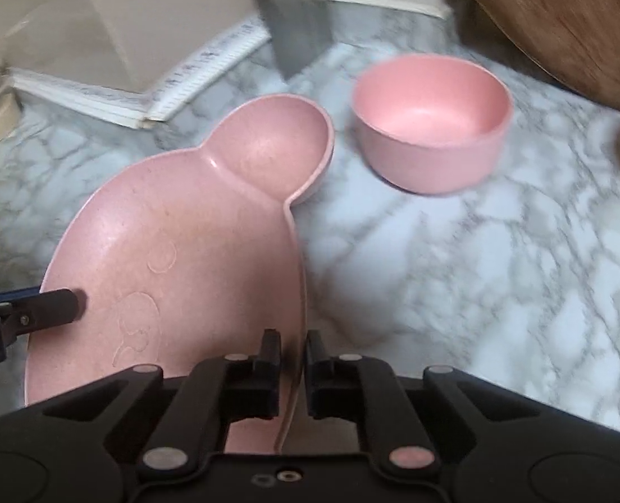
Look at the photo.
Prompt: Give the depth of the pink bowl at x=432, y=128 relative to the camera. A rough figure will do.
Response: 13 inches

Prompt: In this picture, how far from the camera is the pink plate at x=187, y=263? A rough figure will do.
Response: 8 inches

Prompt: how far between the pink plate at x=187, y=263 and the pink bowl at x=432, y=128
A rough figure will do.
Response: 9 inches

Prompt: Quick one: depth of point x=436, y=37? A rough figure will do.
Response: 14 inches

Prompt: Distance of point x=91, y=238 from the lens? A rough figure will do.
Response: 8 inches

